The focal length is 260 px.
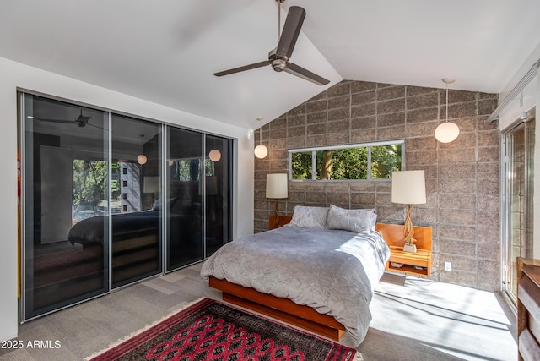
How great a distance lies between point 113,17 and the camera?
216cm

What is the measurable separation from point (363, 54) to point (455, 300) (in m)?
3.13

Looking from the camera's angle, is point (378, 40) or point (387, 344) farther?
point (378, 40)

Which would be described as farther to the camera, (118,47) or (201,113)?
(201,113)

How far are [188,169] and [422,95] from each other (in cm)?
371

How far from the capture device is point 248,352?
6.72 feet

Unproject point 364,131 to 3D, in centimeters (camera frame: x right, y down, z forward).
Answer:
(155, -80, 417)

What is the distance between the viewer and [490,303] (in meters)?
2.93

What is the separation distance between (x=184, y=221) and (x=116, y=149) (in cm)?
149

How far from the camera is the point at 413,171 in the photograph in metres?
3.39

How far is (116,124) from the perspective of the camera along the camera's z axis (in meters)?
3.24

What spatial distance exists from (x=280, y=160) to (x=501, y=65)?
3.36 metres

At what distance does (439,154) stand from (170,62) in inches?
145

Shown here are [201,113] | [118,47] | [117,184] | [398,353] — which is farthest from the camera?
[201,113]

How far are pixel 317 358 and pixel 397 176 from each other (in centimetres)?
251

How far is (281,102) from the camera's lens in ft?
15.0

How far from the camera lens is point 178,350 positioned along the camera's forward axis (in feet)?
6.80

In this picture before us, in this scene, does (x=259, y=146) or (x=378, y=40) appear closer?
(x=378, y=40)

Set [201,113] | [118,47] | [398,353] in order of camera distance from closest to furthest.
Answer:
[398,353]
[118,47]
[201,113]

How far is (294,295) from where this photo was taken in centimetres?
230

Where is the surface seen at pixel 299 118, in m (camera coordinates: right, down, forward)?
(0.55, -1.17, 4.84)

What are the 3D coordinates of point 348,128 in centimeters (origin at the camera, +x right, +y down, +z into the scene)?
(133, -88, 431)

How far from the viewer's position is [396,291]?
3230 mm
